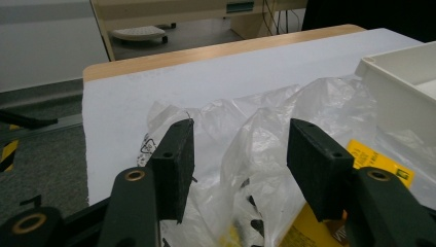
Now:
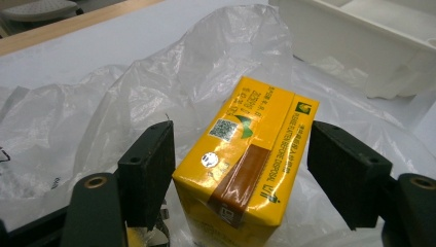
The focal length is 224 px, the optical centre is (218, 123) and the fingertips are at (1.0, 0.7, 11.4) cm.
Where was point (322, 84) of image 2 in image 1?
[398, 154]
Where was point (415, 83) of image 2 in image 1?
out of view
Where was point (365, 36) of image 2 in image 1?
out of view
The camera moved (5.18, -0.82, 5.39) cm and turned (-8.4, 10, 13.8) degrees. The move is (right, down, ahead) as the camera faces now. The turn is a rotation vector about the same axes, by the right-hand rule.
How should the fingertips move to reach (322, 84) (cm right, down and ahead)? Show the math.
In image 1: (398, 154)
Lens distortion: small, but the point shifts too little to triangulate reliably
Estimated depth ≈ 26.6 cm
Right of the camera = (x - centre x) × depth / focal length = (322 - 218) × 26.6 / 224 = 12.3 cm
Down from the camera = (y - centre y) × depth / focal length = (84 - 123) × 26.6 / 224 = -4.6 cm
Offset = (right, down, depth) - fingertips = (12.3, -4.6, 26.6) - (1.0, 0.7, 11.4) = (11.3, -5.3, 15.2) cm
Between the fingers? no
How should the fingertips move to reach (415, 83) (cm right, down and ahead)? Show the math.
In image 1: out of view, so can't triangulate
Estimated depth ≈ 22.5 cm
Right of the camera ≈ 20.1 cm
Down from the camera ≈ -4.0 cm
Offset = (right, down, depth) - fingertips = (20.1, -4.0, 22.5) - (1.0, 0.7, 11.4) = (19.1, -4.7, 11.1) cm
Between the fingers? no
